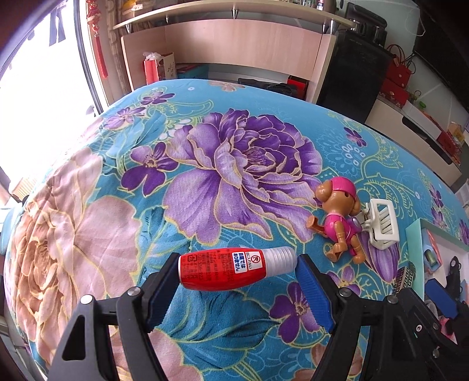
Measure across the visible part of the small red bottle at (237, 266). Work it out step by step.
Actual size ≈ 2.5 cm
Edges: (236, 247), (239, 287)
Apparent size = √((239 - 236)² + (287 - 247)²) = 40 px
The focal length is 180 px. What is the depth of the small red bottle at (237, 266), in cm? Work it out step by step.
Distance from the camera = focal length × actual size / apparent size = 180 × 2.5 / 40 = 11.2 cm
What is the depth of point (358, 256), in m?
0.131
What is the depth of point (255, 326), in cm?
11.2
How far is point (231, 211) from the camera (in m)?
0.163
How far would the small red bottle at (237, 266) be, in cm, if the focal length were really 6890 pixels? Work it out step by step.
Distance from the camera = focal length × actual size / apparent size = 6890 × 2.5 / 40 = 430.6 cm
